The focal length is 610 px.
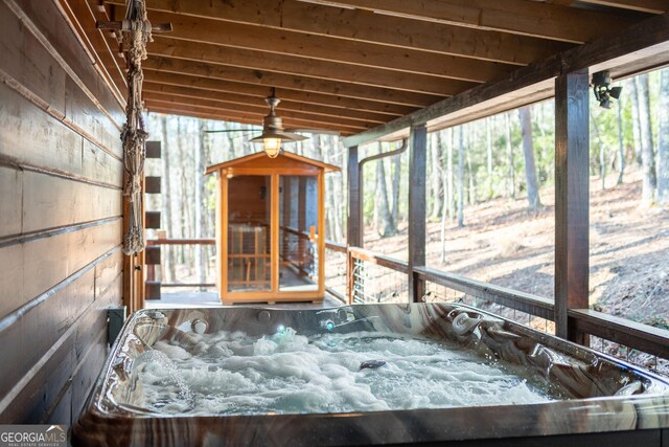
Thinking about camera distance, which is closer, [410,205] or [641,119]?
[410,205]

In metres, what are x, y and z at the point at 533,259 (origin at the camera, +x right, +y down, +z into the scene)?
(3.99, 0.71, 12.16)

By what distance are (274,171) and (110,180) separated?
158 inches

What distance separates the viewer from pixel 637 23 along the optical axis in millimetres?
2828

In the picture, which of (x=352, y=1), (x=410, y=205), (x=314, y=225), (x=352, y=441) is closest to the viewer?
(x=352, y=441)

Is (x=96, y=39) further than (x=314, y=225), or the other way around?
(x=314, y=225)

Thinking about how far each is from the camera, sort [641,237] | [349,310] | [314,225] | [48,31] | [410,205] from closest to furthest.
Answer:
[48,31]
[349,310]
[410,205]
[314,225]
[641,237]

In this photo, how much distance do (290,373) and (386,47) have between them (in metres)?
2.38

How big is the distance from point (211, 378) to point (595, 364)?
1669 millimetres

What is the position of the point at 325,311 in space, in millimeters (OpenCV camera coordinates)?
(-57, 561, 3877)

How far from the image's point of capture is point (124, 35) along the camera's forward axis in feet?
10.1

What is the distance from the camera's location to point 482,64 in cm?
425

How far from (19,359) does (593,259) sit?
10.2 metres

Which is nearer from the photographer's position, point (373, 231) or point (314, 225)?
point (314, 225)

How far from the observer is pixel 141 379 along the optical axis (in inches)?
104

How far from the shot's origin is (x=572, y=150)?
3268 millimetres

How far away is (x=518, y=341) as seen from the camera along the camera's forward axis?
2.97 meters

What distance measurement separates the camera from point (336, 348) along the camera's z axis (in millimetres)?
3533

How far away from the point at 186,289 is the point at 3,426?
15.4m

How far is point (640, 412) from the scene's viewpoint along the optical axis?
1.76 metres

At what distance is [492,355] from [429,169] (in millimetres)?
22316

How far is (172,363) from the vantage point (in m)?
3.08

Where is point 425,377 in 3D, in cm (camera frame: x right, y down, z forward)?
(44, 73, 289)
